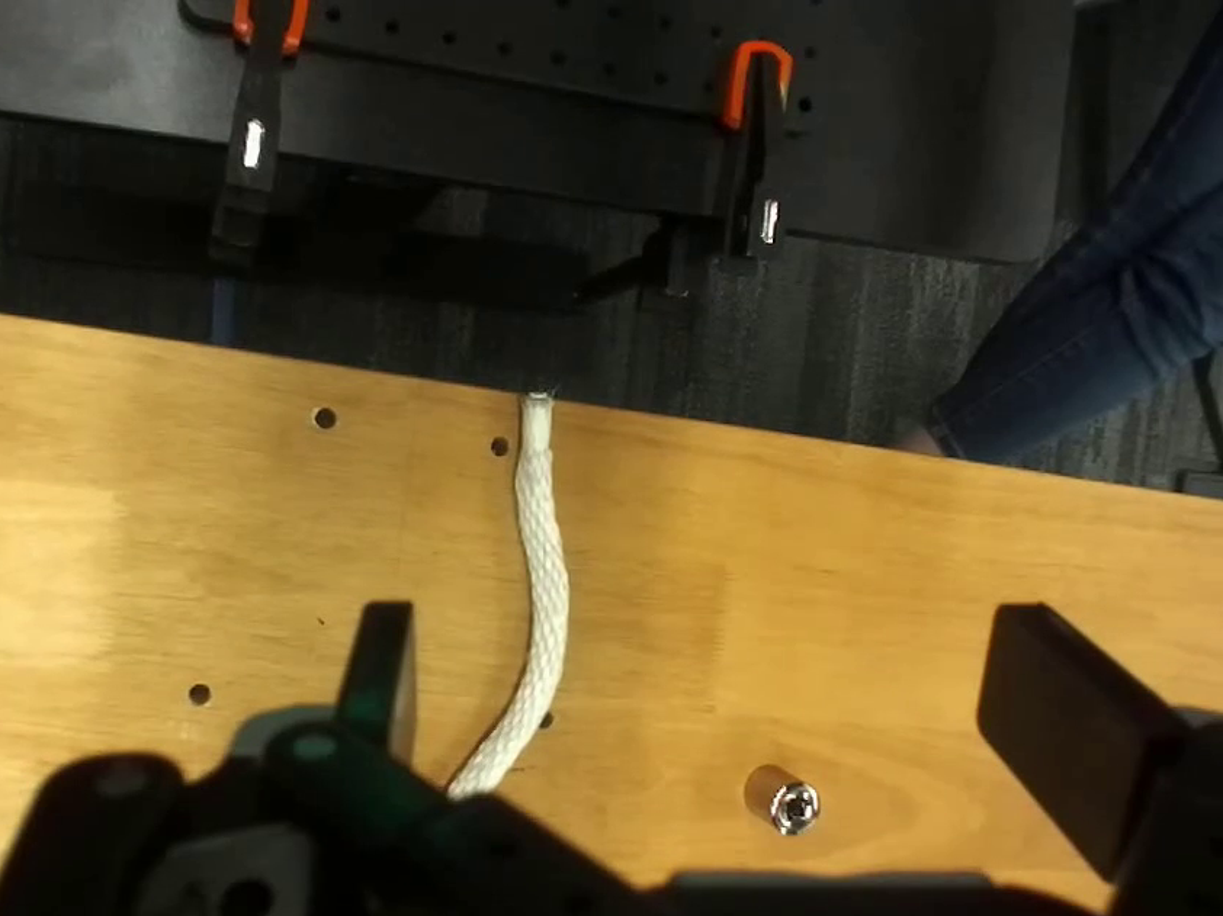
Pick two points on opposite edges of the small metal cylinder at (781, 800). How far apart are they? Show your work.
Actual size ≈ 3.6 cm
Opposite edges: (747, 778), (812, 821)
Apparent size = √((812 - 747)² + (821 - 778)²) = 78 px
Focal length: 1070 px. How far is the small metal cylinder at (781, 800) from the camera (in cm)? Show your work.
Distance from the camera = focal length · actual size / apparent size = 1070 · 3.6 / 78 = 49.4 cm
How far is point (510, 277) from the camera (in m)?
1.234
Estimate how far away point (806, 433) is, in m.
1.335
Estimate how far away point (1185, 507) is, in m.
0.586
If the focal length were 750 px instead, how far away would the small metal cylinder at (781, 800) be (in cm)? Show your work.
Distance from the camera = focal length · actual size / apparent size = 750 · 3.6 / 78 = 34.6 cm
